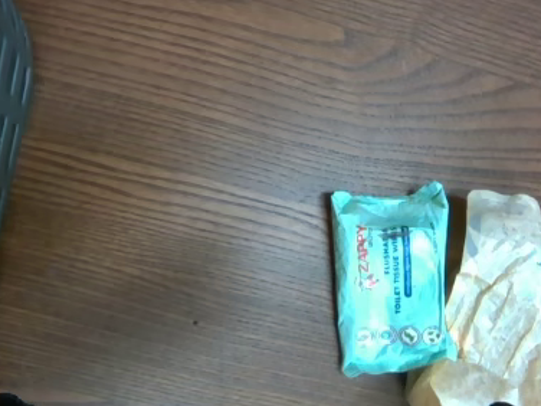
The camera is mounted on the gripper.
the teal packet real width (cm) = 6.9
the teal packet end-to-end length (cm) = 11.8
